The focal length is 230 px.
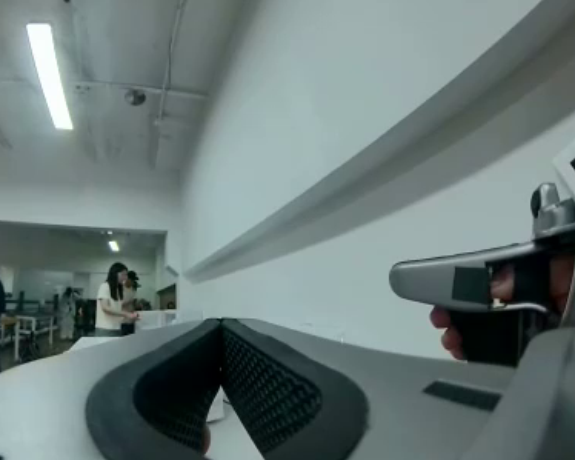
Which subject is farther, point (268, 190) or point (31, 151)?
point (31, 151)

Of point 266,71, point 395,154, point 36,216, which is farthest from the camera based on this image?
point 36,216

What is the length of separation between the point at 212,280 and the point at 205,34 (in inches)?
88.46

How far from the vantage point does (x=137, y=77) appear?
1.631 meters

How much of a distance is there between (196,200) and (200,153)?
0.499 meters

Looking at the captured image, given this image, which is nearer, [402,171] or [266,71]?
[402,171]

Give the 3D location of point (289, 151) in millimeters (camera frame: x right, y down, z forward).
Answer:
(18, -321, 936)

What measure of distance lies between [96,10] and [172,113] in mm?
1224

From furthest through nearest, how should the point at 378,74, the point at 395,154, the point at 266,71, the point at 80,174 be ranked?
1. the point at 80,174
2. the point at 266,71
3. the point at 395,154
4. the point at 378,74

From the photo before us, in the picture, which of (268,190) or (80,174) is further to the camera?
(80,174)

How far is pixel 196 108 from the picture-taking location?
204.7 cm

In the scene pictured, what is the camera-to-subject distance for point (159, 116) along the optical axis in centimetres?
188.1

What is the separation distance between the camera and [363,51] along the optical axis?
23.79 inches

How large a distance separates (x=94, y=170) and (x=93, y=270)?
2.427 meters

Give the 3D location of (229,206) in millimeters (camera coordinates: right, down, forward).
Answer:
(-365, -147, 1455)

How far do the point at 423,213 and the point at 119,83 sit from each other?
7.492ft

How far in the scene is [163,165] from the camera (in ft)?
9.347

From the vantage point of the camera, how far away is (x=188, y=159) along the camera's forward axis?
8.630 feet

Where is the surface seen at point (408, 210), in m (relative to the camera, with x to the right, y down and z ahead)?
(0.370, -0.055, 0.711)

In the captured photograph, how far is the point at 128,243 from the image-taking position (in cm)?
408.6

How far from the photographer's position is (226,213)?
4.901 feet

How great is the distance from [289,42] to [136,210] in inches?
108.63

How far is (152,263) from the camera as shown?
4.347m
